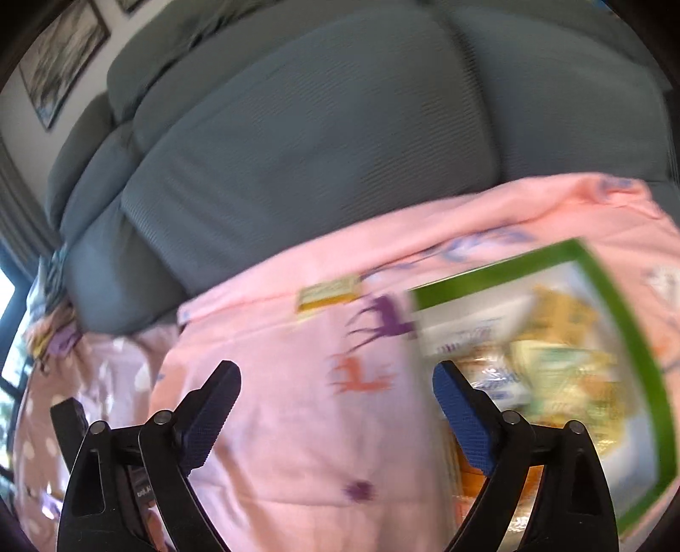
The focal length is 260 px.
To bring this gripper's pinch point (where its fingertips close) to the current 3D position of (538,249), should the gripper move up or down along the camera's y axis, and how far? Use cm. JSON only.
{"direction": "up", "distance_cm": 7.6}

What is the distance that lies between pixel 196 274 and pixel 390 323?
0.386 metres

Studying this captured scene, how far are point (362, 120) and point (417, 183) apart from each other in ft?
0.395

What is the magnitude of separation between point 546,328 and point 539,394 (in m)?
0.066

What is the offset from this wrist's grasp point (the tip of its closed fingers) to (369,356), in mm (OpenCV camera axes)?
(34, 37, 155)

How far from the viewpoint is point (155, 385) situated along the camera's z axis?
14.54 inches

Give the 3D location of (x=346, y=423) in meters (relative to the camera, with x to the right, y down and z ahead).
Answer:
(0.009, 0.135, 0.242)

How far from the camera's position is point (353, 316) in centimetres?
33.2

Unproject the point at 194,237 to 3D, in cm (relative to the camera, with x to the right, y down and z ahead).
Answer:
(-25.5, -9.4, 40.9)

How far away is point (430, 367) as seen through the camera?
0.803 ft

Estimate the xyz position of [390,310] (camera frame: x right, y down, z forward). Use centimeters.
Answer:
(6.4, 2.4, 31.4)

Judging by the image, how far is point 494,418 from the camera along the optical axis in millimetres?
67

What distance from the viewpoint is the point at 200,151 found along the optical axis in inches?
12.94

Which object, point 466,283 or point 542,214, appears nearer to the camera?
point 466,283

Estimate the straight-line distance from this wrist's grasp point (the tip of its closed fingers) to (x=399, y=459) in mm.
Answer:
146

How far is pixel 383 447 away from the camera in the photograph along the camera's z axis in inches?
8.29

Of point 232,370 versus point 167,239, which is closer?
point 232,370

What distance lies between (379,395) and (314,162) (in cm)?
30.2

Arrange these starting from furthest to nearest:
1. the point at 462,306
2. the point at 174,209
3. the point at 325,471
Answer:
1. the point at 174,209
2. the point at 462,306
3. the point at 325,471

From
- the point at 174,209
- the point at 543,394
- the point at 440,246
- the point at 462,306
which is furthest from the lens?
the point at 174,209

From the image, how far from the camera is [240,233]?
0.395 metres

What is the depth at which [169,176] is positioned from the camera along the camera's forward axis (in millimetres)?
349

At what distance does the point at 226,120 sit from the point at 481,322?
0.437 m

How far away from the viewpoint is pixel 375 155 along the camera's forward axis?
318mm

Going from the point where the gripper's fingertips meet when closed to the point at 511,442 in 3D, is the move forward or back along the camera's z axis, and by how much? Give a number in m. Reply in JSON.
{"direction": "back", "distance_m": 0.075}

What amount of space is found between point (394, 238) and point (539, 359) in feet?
0.793

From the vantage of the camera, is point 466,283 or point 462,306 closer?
point 466,283
